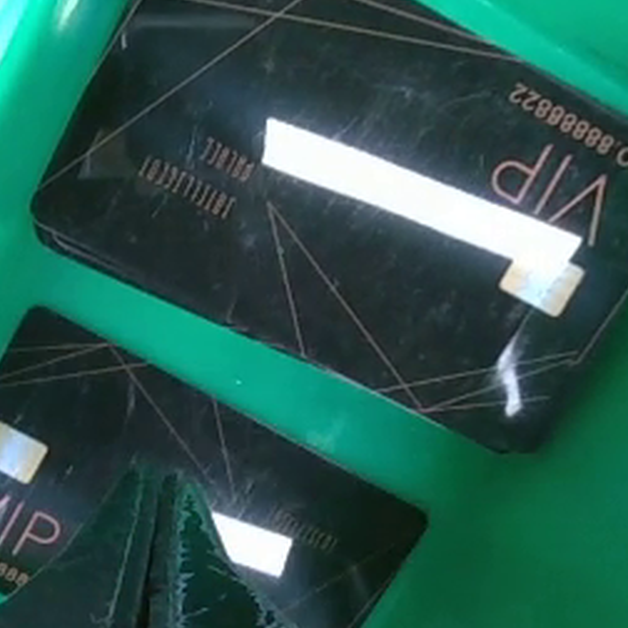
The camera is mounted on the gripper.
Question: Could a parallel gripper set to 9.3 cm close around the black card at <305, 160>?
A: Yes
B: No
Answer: A

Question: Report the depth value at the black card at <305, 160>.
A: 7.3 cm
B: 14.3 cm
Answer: B

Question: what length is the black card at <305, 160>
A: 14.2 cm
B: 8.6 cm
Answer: B

